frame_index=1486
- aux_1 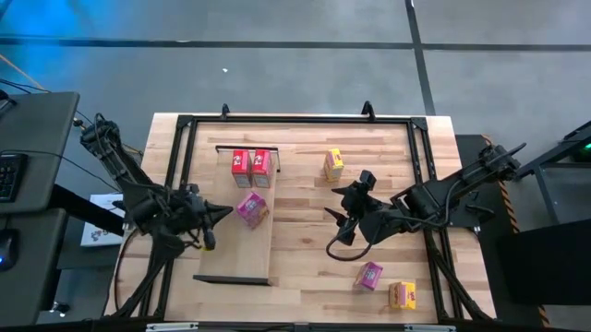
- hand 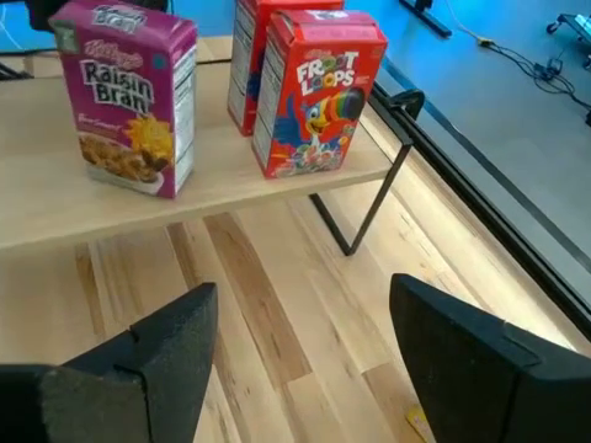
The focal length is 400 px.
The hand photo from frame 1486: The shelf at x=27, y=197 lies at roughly 28 centimetres from the camera.
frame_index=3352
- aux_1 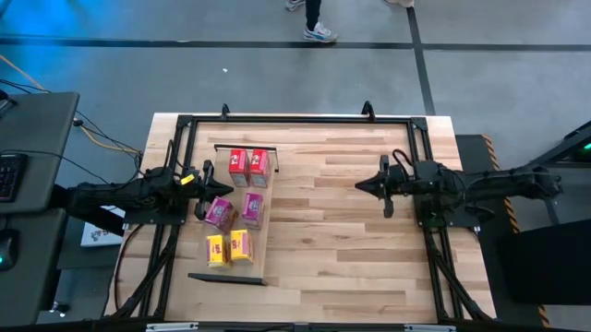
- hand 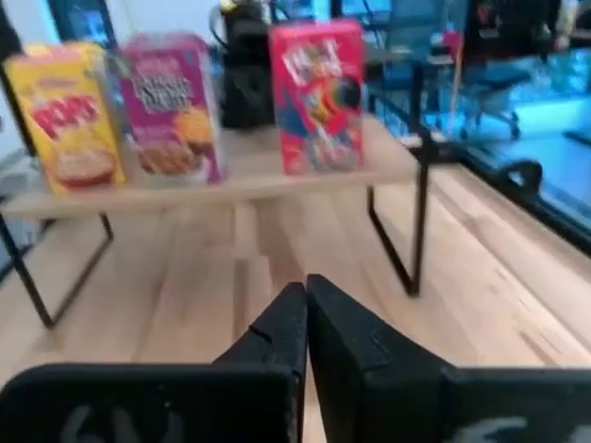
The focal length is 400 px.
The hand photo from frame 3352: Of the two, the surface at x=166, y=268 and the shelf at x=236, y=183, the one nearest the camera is the shelf at x=236, y=183.
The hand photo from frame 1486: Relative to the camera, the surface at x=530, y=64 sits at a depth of 305 centimetres.
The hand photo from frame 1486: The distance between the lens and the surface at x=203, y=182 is 33 centimetres.
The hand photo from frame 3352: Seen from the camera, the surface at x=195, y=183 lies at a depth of 37 centimetres.
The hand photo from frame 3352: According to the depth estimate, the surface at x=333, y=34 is 31 centimetres from the camera.
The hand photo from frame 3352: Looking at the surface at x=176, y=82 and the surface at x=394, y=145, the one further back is the surface at x=394, y=145.
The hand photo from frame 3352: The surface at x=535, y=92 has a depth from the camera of 402 centimetres.
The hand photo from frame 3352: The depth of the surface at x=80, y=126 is 36 centimetres.
